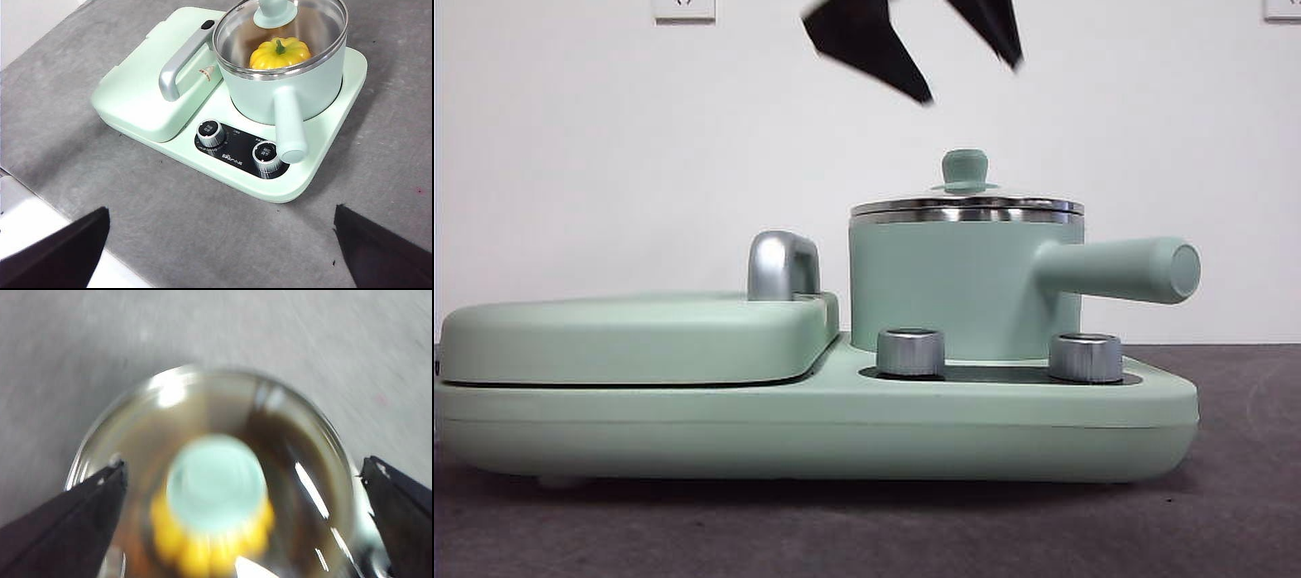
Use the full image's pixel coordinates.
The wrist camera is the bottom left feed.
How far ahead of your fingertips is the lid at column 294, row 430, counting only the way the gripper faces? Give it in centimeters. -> 9.5 cm more.
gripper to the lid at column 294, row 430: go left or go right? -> Right.
